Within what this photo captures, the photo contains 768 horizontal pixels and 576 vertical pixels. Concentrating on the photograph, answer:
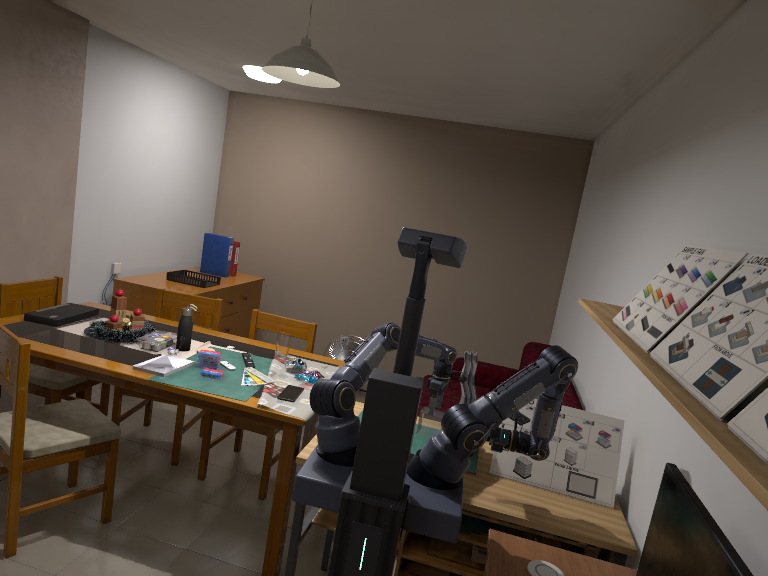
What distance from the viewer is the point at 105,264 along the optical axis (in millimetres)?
4058

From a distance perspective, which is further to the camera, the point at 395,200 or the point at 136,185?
the point at 395,200

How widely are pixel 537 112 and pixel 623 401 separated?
2406 millimetres

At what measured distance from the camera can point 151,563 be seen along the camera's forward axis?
7.733 ft

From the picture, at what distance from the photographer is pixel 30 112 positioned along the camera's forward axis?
3.115 metres

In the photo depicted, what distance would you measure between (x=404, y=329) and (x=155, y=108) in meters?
3.679

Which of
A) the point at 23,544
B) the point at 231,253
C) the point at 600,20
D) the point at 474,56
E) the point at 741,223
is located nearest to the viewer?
the point at 741,223

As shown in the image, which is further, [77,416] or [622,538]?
[77,416]

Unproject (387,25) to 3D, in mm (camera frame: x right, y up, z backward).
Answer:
(16, 1219, -2515)

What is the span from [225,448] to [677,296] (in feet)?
9.548

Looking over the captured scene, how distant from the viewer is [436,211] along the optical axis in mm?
4947

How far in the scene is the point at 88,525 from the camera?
252.7cm

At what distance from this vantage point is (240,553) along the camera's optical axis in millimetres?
2514

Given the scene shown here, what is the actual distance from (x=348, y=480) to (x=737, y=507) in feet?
2.909

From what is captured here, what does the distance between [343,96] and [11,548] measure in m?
3.720

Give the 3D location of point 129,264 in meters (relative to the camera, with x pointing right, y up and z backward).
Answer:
(-2.031, 0.188, -4.323)

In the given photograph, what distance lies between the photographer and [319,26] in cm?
270.9

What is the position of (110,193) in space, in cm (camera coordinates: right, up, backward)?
(-200.1, 69.1, -396.3)

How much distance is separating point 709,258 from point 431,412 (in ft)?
3.616

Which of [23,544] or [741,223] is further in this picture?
[23,544]

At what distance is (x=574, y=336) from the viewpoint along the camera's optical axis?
11.822 feet

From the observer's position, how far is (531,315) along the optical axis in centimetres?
487.1

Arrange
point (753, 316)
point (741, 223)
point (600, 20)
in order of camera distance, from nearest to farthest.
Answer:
point (753, 316)
point (741, 223)
point (600, 20)
